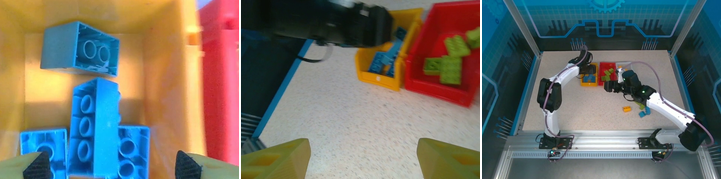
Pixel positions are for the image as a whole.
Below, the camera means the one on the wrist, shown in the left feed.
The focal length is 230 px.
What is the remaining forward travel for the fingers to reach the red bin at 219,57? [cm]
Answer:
5.4 centimetres
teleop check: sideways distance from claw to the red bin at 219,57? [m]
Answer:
0.059 metres right
